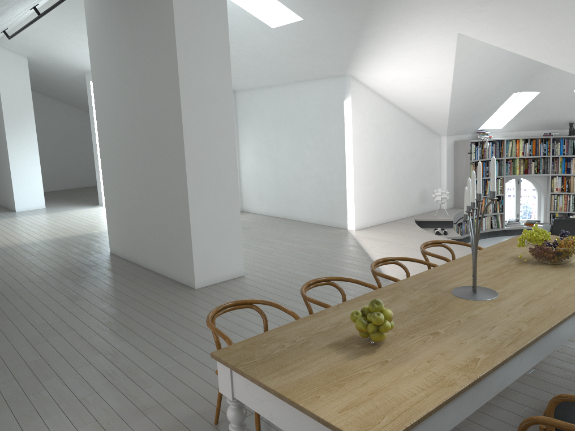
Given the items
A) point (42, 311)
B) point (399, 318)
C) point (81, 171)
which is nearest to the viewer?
point (399, 318)

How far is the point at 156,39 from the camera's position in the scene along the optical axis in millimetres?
5755

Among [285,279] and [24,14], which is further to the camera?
[24,14]

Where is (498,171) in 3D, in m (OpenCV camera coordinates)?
(4.40, -0.91, 10.41)

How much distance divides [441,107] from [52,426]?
742 centimetres

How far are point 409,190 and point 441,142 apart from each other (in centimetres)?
135

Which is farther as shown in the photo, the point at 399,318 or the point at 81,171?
the point at 81,171

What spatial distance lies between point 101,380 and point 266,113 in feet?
23.0

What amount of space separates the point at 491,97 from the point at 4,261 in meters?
8.51

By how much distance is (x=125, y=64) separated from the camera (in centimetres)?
648

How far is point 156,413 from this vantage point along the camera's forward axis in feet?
11.1

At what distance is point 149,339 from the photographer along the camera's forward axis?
15.1ft

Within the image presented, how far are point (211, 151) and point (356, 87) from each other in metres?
3.45

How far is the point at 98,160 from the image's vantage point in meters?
12.7

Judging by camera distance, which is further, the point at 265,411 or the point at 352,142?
the point at 352,142

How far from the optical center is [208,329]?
4743 millimetres

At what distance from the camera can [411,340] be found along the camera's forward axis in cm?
247

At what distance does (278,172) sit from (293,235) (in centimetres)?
191

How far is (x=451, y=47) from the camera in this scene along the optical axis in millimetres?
6414

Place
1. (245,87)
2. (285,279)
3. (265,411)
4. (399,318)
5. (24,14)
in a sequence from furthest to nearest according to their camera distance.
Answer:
1. (245,87)
2. (24,14)
3. (285,279)
4. (399,318)
5. (265,411)

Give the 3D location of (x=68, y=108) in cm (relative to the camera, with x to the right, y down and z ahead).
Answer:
(-749, -367, 1707)

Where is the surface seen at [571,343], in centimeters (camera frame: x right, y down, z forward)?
(230, 104, 410)

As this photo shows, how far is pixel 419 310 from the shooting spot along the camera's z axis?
2834mm
